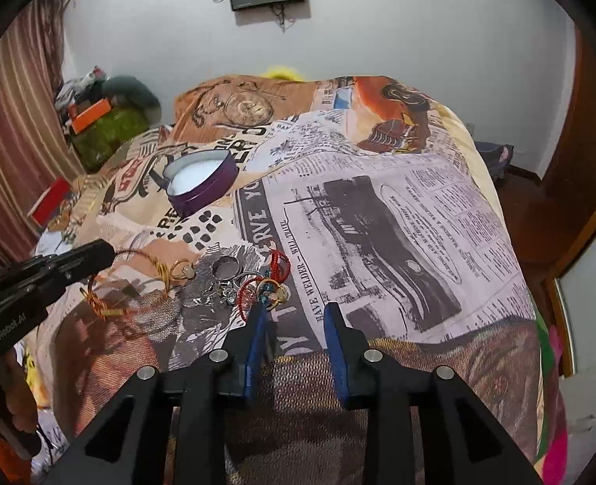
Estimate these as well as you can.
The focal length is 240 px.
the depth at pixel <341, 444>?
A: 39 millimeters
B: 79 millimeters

B

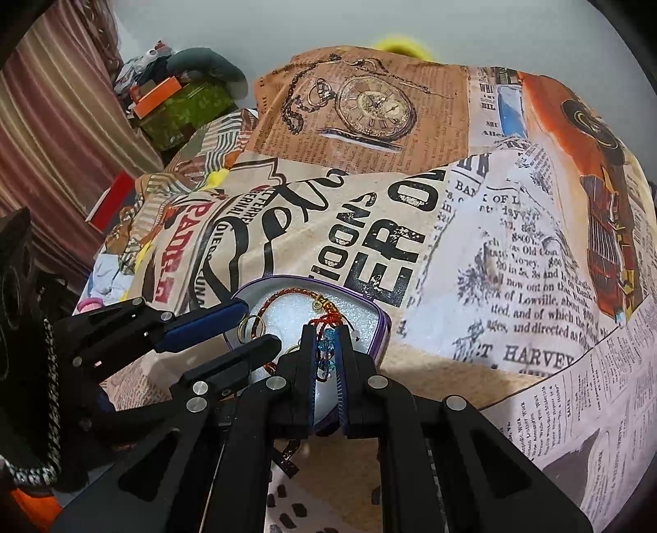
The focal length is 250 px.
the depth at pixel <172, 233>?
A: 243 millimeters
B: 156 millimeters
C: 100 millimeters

A

